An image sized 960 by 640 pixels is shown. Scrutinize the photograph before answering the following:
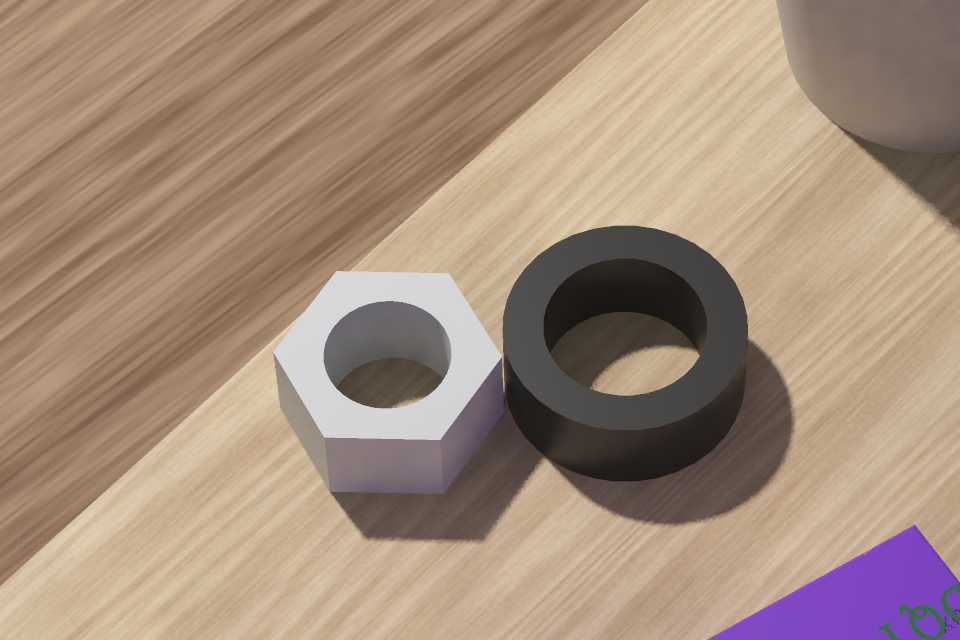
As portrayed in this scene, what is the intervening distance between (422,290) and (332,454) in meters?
0.038

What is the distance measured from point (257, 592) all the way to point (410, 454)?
0.130 feet

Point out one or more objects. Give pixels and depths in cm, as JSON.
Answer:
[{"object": "nut", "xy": [381, 330], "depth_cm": 77.8}]

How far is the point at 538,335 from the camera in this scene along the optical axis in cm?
76.6

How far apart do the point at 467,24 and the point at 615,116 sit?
4.0 cm

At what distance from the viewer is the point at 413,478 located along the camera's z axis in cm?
76.4

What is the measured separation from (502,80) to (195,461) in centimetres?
11.1

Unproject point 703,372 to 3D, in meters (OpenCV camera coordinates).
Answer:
(0.043, 0.010, 0.761)

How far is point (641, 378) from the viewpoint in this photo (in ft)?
2.568

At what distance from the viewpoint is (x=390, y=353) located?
2.577 ft

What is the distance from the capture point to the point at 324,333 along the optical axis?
76.6 cm

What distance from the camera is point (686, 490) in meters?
0.768

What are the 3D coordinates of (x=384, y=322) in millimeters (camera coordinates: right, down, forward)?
(-19, 0, 776)

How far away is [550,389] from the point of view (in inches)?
29.89

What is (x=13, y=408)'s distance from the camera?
2.569 ft
